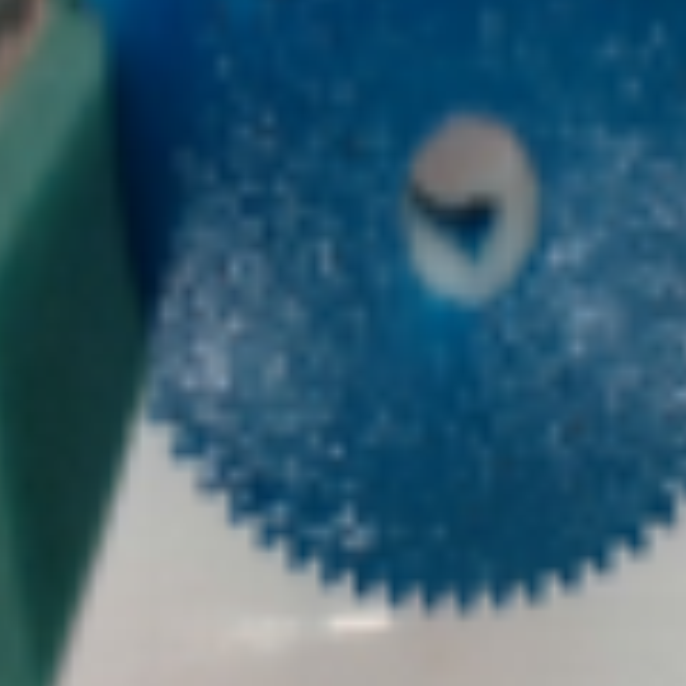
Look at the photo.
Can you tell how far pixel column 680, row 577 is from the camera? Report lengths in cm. 35 centimetres
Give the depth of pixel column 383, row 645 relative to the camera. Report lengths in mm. 359 millimetres
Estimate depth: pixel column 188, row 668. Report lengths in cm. 36 centimetres
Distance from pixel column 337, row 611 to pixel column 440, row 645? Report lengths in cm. 5 centimetres
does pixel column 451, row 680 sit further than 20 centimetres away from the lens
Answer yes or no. Yes
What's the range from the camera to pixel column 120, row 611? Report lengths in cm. 35 centimetres
